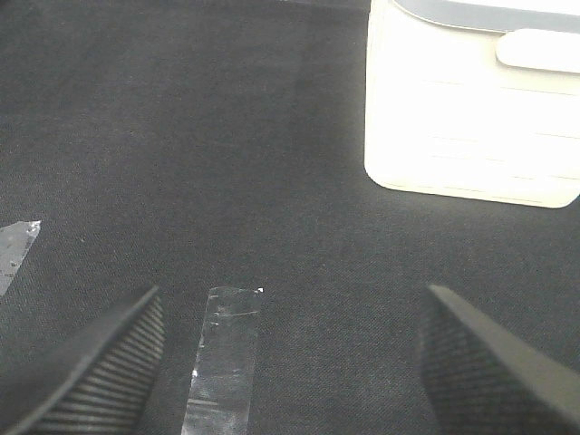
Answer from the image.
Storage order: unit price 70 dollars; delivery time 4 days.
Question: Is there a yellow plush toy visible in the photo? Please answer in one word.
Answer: No

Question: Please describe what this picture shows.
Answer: The picture shows a dark surface with pieces of clear tape on it, a cream-coloured container at the upper right, and two blurred, ridged gripper fingers at the lower edge.

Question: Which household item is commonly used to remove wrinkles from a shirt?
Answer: A clothes iron

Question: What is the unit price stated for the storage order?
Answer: The stated unit price is 70 dollars.

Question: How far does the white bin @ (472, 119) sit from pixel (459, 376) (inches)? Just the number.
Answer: 12

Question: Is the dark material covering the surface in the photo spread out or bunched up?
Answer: The dark material is spread out flat.

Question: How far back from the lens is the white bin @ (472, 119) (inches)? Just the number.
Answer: 15

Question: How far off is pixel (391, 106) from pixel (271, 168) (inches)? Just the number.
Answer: 6

